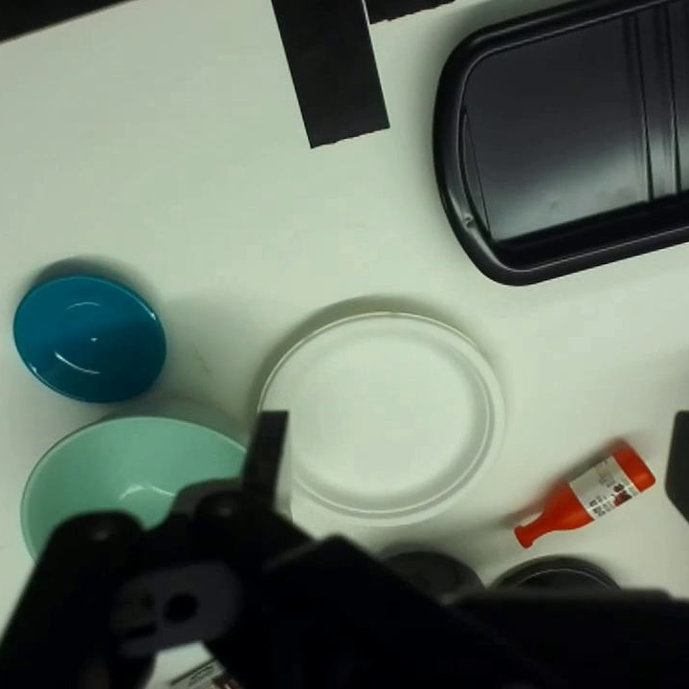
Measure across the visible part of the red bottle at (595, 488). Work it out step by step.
Real size ≈ 10.9 cm
Opposite edges: (516, 538), (641, 460)
Size in pixels = √((641 − 516)² + (538 − 460)²) = 147 px
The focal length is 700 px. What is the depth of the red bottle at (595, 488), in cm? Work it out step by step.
Depth = focal length × real size ÷ size in pixels = 700 × 10.9 ÷ 147 = 51.9 cm
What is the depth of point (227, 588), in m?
0.111
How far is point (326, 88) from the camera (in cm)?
41.4
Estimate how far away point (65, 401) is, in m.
0.496
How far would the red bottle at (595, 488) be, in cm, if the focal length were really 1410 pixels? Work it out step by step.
Depth = focal length × real size ÷ size in pixels = 1410 × 10.9 ÷ 147 = 104.6 cm
